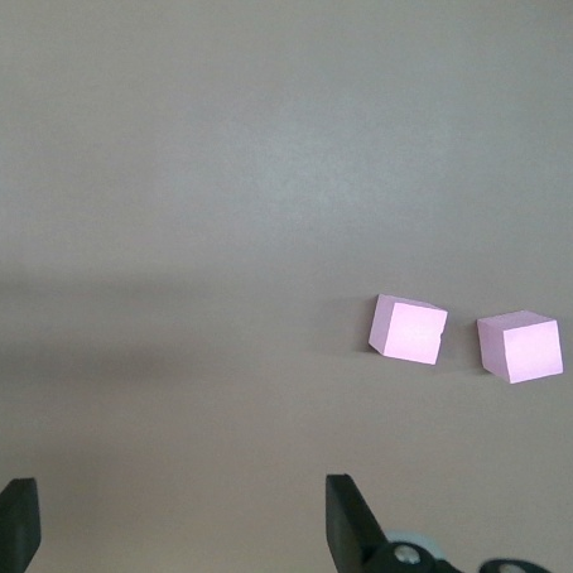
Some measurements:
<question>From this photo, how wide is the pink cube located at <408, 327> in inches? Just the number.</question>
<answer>2.9</answer>
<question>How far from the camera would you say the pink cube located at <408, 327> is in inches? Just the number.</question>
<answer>21.1</answer>
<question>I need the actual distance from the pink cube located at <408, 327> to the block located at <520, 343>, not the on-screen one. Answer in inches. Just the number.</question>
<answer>4.9</answer>
